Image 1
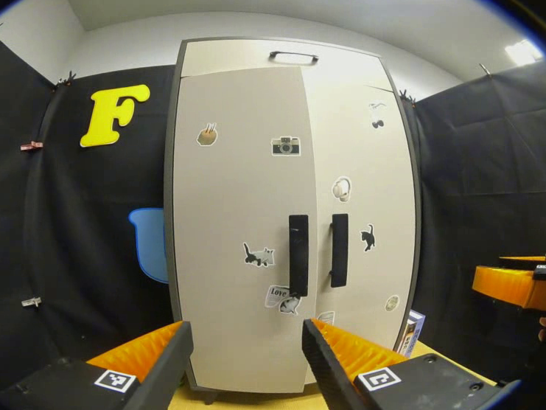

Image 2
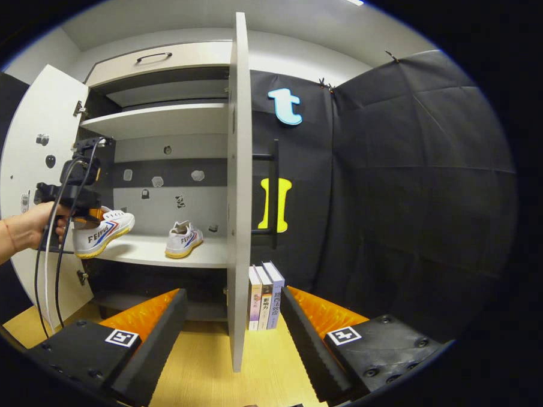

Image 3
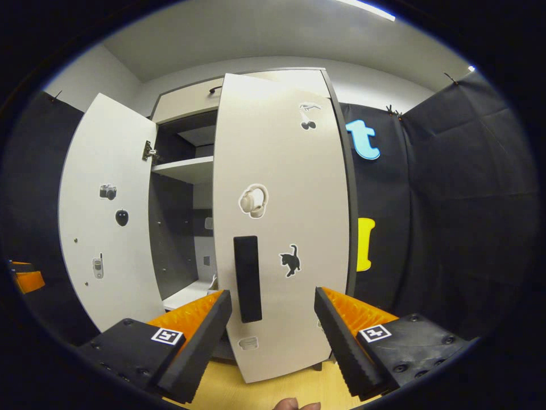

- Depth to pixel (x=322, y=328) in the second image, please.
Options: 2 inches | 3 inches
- 3 inches
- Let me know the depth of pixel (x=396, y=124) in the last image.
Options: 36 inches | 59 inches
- 36 inches
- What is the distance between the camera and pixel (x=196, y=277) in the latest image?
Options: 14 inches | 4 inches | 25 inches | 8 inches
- 25 inches
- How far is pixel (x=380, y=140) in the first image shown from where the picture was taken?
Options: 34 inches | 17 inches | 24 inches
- 17 inches
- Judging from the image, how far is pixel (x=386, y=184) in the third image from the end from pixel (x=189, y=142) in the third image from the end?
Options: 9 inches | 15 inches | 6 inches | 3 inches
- 15 inches
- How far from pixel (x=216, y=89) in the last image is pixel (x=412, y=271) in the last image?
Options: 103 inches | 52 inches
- 52 inches
